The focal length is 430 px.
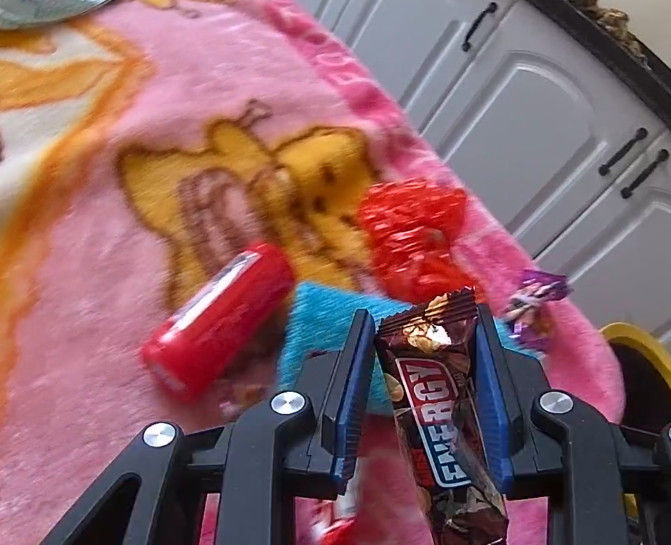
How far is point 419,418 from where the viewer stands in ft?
0.36

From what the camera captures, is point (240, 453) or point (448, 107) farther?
point (448, 107)

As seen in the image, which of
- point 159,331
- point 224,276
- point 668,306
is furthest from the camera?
point 668,306

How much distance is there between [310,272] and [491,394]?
0.618 feet

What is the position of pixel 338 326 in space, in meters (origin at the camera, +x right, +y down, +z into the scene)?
(0.001, 0.027, 0.209)

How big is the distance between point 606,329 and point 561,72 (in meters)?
0.53

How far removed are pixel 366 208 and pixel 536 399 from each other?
225mm

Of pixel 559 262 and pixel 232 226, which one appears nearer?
pixel 232 226

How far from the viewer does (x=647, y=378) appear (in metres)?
0.48

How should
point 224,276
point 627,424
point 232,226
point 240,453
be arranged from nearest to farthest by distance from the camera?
point 240,453, point 224,276, point 232,226, point 627,424

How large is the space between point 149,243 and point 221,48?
23.8cm

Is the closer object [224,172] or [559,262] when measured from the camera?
[224,172]

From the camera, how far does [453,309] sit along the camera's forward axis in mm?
118

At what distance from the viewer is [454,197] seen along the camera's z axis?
285 mm

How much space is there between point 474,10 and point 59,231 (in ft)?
2.90

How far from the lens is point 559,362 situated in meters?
0.30

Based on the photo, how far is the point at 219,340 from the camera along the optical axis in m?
0.19

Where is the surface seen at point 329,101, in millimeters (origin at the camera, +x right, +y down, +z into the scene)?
(-9, -160, 381)

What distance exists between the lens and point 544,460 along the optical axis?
6.8 cm

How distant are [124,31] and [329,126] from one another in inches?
8.85

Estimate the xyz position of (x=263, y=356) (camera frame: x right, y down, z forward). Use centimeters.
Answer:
(-3.9, 4.4, 22.0)

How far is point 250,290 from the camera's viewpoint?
0.21 metres

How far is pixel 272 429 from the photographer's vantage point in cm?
7.9
